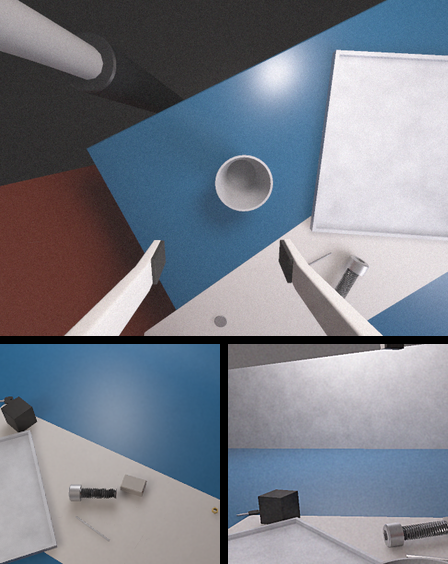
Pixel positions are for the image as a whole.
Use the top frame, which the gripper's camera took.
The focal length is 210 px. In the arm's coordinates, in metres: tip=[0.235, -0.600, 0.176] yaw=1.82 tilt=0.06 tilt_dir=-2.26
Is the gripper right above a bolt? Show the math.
Bolt: at (351, 274)
Going straight down, the gripper lands at: (227, 177)
Offset right in the picture ≈ 0.215 m
Offset up in the picture ≈ -0.168 m
Picture right, in the arm's axes = (cos(yaw), sin(yaw)) = (cos(1.82), sin(1.82)) = (-0.247, 0.969)
Picture up, in the arm's axes = (-sin(yaw), cos(yaw)) = (-0.969, -0.247)
Move = offset right × picture right + offset up × picture up = 0.215 × (-0.247, 0.969) + (-0.168) × (-0.969, -0.247) = (0.110, 0.250) m
Target = tip + move = (0.235, -0.600) + (0.110, 0.250) = (0.345, -0.350) m
Distance to move = √(0.110² + 0.250²) = 0.273 m
Lined up (within 0.02 m)? 0.273 ≥ 0.02, so no
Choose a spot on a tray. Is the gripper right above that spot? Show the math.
Tray: at (384, 147)
Going straight down, the gripper lands at: (227, 177)
Offset right in the picture ≈ 0.260 m
Offset up in the picture ≈ 0.050 m
Picture right, in the arm's axes = (cos(yaw), sin(yaw)) = (cos(1.82), sin(1.82)) = (-0.247, 0.969)
Picture up, in the arm's axes = (-sin(yaw), cos(yaw)) = (-0.969, -0.247)
Move = offset right × picture right + offset up × picture up = 0.260 × (-0.247, 0.969) + 0.050 × (-0.969, -0.247) = (-0.113, 0.240) m
Target = tip + move = (0.235, -0.600) + (-0.113, 0.240) = (0.122, -0.360) m
Distance to move = √((-0.113)² + 0.240²) = 0.265 m
Lined up (within 0.02 m)? 0.265 ≥ 0.02, so no
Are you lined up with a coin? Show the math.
Coin: at (220, 321)
Going straight down, the gripper lands at: (227, 177)
Offset right in the picture ≈ -0.013 m
Offset up in the picture ≈ -0.287 m
Picture right, in the arm's axes = (cos(yaw), sin(yaw)) = (cos(1.82), sin(1.82)) = (-0.247, 0.969)
Picture up, in the arm's axes = (-sin(yaw), cos(yaw)) = (-0.969, -0.247)
Move = offset right × picture right + offset up × picture up = -0.013 × (-0.247, 0.969) + (-0.287) × (-0.969, -0.247) = (0.281, 0.058) m
Target = tip + move = (0.235, -0.600) + (0.281, 0.058) = (0.516, -0.542) m
Distance to move = √(0.281² + 0.058²) = 0.287 m
Lined up (within 0.02 m)? 0.287 ≥ 0.02, so no
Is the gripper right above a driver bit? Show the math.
Driver bit: at (320, 259)
Going straight down, the gripper lands at: (227, 177)
Offset right in the picture ≈ 0.169 m
Offset up in the picture ≈ -0.151 m
Picture right, in the arm's axes = (cos(yaw), sin(yaw)) = (cos(1.82), sin(1.82)) = (-0.247, 0.969)
Picture up, in the arm's axes = (-sin(yaw), cos(yaw)) = (-0.969, -0.247)
Move = offset right × picture right + offset up × picture up = 0.169 × (-0.247, 0.969) + (-0.151) × (-0.969, -0.247) = (0.105, 0.201) m
Target = tip + move = (0.235, -0.600) + (0.105, 0.201) = (0.340, -0.399) m
Distance to move = √(0.105² + 0.201²) = 0.227 m
Lined up (within 0.02 m)? 0.227 ≥ 0.02, so no
